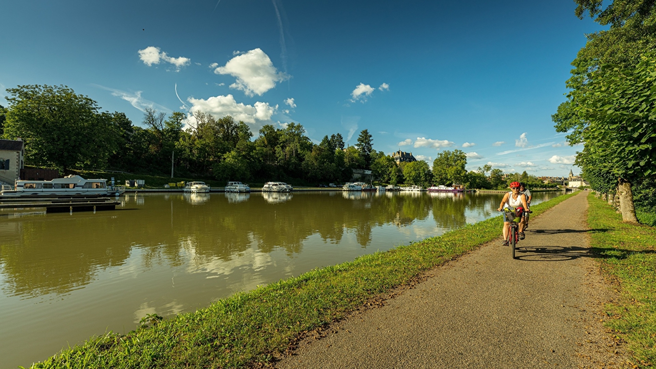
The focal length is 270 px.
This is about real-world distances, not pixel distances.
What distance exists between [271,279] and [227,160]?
63.9 metres

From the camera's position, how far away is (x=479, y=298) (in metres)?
5.22

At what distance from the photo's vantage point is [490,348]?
3.62 m

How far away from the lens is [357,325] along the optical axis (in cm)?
423

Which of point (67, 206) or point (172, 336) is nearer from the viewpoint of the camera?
point (172, 336)

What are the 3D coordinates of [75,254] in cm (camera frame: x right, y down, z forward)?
(-934, 258, 999)

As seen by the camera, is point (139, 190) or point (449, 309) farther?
point (139, 190)

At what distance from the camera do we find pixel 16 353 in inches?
171

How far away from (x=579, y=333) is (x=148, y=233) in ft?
54.2

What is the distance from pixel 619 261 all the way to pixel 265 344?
9.49 meters

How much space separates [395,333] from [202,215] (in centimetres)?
2023

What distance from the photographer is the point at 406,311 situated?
4676 millimetres

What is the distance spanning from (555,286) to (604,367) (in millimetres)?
3025

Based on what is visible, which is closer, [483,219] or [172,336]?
[172,336]

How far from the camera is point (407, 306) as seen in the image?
15.9 feet

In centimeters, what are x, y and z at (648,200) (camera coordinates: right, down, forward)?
(2316, 114, 1955)

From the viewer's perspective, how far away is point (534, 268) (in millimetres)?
7125

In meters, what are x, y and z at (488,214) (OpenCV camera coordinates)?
(14.86, 2.75, 24.98)

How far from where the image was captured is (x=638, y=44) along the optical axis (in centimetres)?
1313

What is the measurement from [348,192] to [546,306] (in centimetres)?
6975

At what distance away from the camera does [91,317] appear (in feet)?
18.3

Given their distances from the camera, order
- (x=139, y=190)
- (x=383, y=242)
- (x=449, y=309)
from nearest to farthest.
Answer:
(x=449, y=309), (x=383, y=242), (x=139, y=190)

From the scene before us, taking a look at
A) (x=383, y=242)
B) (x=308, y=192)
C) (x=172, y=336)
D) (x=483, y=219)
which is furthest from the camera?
(x=308, y=192)
